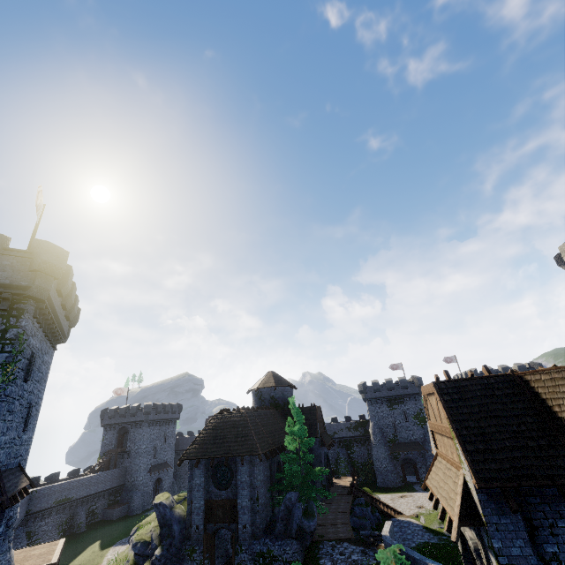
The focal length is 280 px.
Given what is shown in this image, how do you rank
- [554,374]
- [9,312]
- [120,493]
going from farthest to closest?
[120,493], [9,312], [554,374]

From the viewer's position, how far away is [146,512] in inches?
1863

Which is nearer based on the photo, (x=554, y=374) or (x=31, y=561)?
(x=554, y=374)

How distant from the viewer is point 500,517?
8.52 metres

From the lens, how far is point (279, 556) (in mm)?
18922

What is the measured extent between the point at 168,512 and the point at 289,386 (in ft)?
60.1

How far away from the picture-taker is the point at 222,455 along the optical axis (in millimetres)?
22375

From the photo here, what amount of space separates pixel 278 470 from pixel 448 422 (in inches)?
844

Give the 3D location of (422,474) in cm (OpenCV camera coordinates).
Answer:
(2390, 3279, 4825)

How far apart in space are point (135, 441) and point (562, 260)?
72.4 metres

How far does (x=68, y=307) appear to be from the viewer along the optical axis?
20562 mm

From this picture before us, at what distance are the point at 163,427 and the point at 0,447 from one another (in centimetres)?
5070

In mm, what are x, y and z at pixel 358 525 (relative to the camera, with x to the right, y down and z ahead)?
(6416, 20434, 23734)

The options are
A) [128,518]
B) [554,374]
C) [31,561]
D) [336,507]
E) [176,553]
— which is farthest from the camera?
[128,518]

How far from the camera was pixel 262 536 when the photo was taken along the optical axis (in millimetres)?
20484

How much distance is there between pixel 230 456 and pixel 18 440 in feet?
44.3

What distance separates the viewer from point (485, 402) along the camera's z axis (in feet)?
34.8

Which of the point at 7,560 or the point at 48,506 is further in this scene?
the point at 48,506

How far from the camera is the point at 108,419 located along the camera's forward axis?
55906 mm

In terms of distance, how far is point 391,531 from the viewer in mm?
20000

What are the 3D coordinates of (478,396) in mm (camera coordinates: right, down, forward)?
(7522, 4398, 10867)

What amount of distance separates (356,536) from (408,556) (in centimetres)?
620

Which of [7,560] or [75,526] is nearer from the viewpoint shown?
[7,560]
